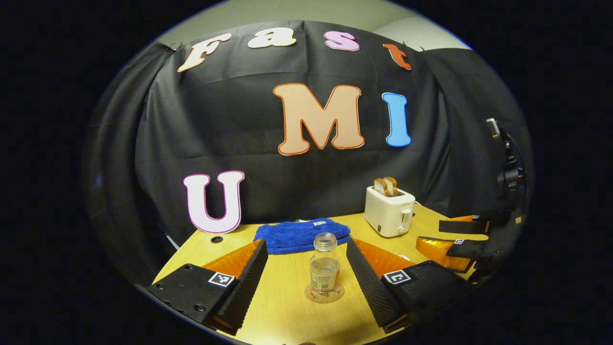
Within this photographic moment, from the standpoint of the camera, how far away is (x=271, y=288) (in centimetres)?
26.2

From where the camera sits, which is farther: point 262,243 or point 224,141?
point 224,141

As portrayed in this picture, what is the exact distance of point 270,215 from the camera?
617mm

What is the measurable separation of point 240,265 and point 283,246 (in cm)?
38.9

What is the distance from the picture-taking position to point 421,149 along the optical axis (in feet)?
2.143

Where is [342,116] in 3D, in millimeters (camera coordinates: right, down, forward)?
(138, -254, 543)

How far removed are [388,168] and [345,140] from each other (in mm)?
270

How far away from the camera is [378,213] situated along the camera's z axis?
0.477 meters

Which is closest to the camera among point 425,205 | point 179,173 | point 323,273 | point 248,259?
point 248,259

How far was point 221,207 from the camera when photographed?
1.863 ft

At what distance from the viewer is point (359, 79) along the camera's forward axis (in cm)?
52.0

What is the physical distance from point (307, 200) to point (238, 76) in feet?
2.164

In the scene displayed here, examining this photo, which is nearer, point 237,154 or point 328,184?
point 237,154

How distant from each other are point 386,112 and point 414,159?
32.1cm

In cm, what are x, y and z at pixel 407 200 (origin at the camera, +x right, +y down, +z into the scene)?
(32.6, 9.5, 41.2)

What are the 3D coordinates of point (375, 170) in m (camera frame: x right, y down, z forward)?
(0.306, -0.021, 0.634)

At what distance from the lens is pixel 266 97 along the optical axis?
49.1cm

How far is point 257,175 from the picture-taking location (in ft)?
1.843

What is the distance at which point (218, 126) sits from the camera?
0.488 metres

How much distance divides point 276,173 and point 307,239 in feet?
0.959

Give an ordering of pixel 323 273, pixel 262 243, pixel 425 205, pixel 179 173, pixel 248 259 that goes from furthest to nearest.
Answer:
1. pixel 425 205
2. pixel 179 173
3. pixel 323 273
4. pixel 262 243
5. pixel 248 259

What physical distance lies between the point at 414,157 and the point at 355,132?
0.388 meters

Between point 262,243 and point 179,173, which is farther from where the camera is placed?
point 179,173
